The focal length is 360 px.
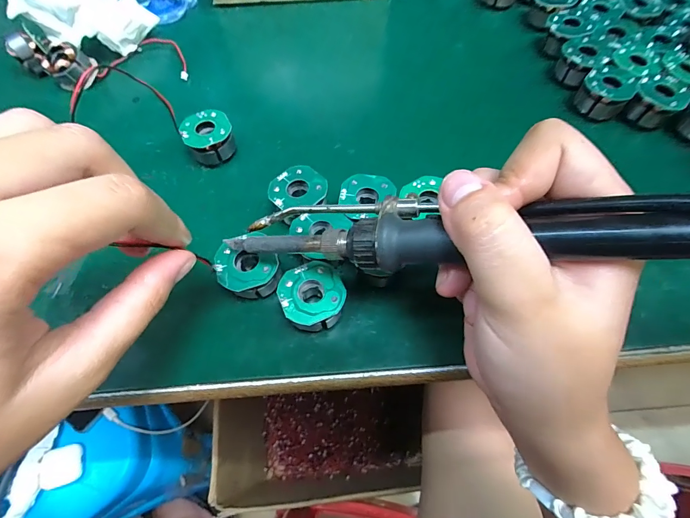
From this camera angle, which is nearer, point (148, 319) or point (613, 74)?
point (148, 319)

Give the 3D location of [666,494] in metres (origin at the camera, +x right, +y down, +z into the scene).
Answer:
(0.125, 0.091, 0.139)

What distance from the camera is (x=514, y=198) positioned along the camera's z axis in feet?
0.385

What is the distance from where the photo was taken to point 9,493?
1.386ft

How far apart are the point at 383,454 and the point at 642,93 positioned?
798 millimetres

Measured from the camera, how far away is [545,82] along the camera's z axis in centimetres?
27.2

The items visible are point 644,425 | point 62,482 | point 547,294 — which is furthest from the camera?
point 644,425

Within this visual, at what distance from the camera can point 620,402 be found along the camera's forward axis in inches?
42.32

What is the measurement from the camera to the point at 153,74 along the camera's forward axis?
308mm

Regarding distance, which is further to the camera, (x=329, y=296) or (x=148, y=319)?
(x=329, y=296)

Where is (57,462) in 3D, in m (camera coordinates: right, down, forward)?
(-0.350, 0.247, 0.438)

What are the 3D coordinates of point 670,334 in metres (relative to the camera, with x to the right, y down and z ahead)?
(0.158, 0.037, 0.175)

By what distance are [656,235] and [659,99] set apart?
7.66 inches

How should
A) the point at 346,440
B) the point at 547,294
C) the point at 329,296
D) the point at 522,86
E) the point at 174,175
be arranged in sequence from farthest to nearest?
the point at 346,440
the point at 522,86
the point at 174,175
the point at 329,296
the point at 547,294

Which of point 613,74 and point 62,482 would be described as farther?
point 62,482

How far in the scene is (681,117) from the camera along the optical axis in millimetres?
233

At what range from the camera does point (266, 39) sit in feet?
1.048

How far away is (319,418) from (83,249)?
2.539ft

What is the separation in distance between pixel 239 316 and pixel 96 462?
16.86 inches

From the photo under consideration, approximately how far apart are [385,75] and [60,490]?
0.594 meters

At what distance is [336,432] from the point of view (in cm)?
76.7

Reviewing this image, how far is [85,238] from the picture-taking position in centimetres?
9.0

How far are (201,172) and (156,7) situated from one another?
208mm
